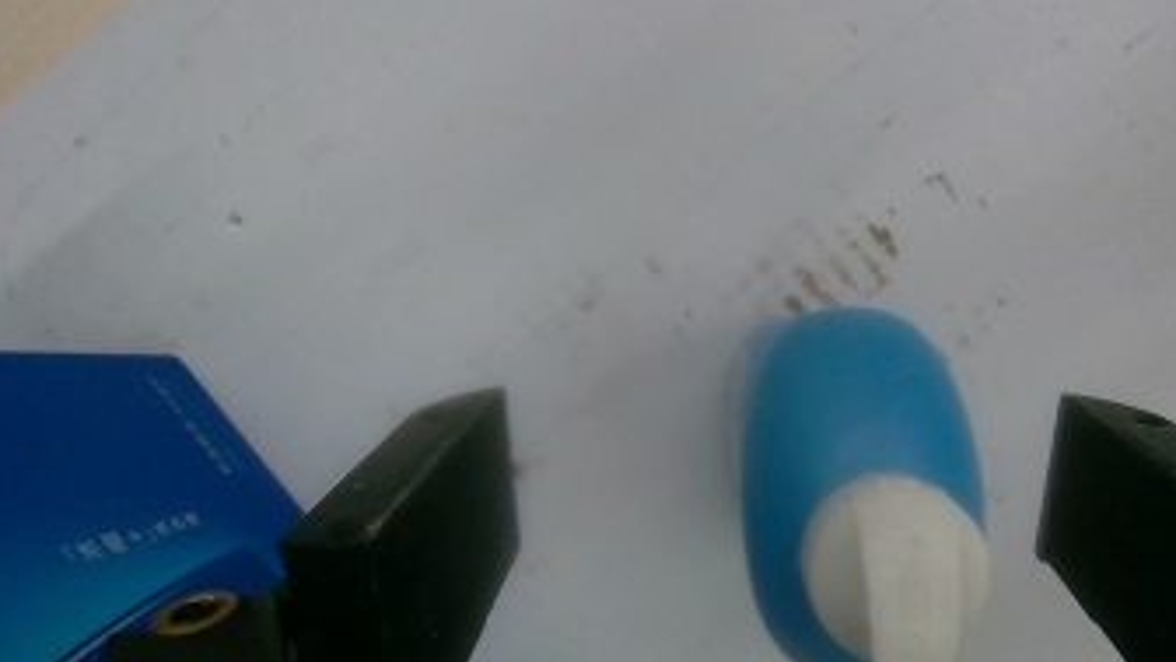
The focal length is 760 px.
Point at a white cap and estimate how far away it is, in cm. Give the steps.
Position in the image: (897, 544)
Edges: (805, 533), (976, 614)
Size in the image = √((976 - 805)² + (614 - 533)²) = 189 px
Actual size ≈ 3.3 cm
Depth = focal length × actual size / size in the image = 760 × 3.3 / 189 = 13.3 cm
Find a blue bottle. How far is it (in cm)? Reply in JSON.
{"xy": [859, 488], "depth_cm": 14.2}
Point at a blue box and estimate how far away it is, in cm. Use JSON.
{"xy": [127, 509], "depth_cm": 23.8}
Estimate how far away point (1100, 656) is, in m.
0.330
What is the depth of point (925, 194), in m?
0.312
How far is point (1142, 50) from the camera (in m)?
0.307
